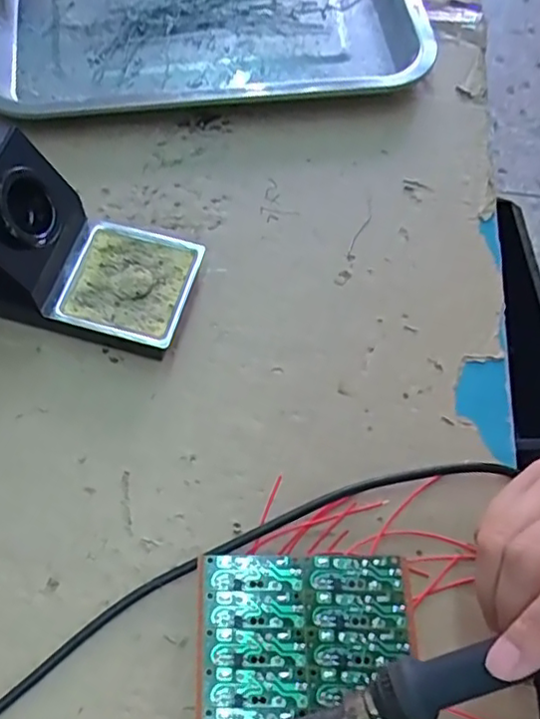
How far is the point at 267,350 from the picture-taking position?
342 millimetres

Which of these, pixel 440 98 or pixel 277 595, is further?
pixel 440 98

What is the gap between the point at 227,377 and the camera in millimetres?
333

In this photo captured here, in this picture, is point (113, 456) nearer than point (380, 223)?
Yes

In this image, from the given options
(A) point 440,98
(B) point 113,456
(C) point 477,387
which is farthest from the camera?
(A) point 440,98

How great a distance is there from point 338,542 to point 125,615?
10.8 centimetres

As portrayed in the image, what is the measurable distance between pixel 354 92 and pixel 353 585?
12.46 inches

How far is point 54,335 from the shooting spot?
33.5cm

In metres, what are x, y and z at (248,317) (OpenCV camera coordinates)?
(-0.013, -0.023, 0.350)

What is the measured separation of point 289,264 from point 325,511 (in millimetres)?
150

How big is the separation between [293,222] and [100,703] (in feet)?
0.934

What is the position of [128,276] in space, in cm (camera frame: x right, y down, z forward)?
(-7.9, -4.6, 33.9)

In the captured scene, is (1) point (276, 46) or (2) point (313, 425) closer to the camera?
(2) point (313, 425)

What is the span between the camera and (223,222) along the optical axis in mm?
383

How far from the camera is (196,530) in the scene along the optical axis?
291 millimetres

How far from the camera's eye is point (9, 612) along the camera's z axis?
264 mm

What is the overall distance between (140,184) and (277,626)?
27.8cm

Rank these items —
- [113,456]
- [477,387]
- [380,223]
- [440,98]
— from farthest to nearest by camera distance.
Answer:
[440,98] > [380,223] > [477,387] > [113,456]

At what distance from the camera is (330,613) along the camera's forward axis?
26.6cm

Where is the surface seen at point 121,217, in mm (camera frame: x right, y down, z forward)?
(-93, -87, 381)

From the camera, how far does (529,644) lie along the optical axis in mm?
204

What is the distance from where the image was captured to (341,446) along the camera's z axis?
31.9 cm

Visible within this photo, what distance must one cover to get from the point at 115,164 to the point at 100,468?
0.670 feet
